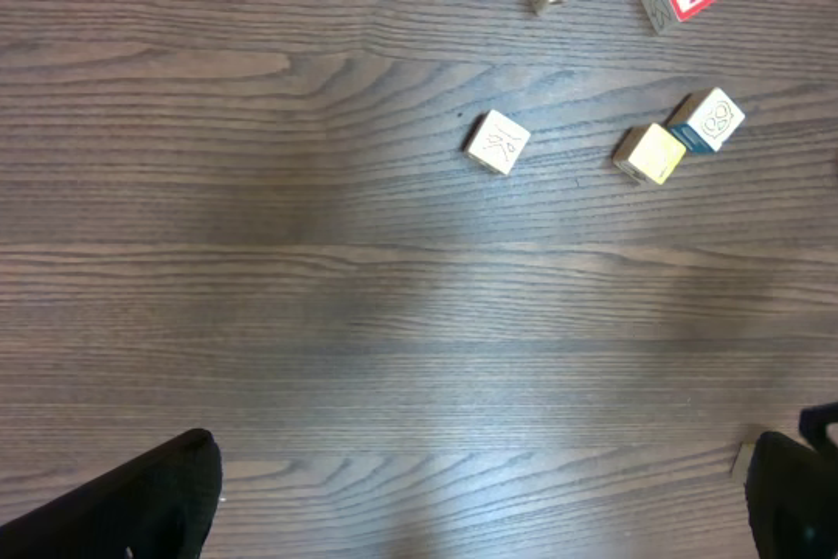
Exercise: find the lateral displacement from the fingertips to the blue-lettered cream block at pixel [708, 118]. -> For the blue-lettered cream block at pixel [708, 118]: 151mm right.
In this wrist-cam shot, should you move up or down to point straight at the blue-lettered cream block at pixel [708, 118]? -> Up.
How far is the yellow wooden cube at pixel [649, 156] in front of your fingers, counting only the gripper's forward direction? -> I'd say 259mm.
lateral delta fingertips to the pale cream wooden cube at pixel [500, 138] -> Roughly 15mm right for the pale cream wooden cube at pixel [500, 138].
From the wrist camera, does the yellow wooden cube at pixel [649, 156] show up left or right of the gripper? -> Right.
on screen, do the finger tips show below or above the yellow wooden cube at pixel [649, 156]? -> The finger tips appear below the yellow wooden cube at pixel [649, 156] in the photo.
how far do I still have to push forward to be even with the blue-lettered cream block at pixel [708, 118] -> Around 270mm to go.
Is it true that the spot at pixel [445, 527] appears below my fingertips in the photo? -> Yes.
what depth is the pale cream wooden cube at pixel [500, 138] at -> Roughly 314mm.
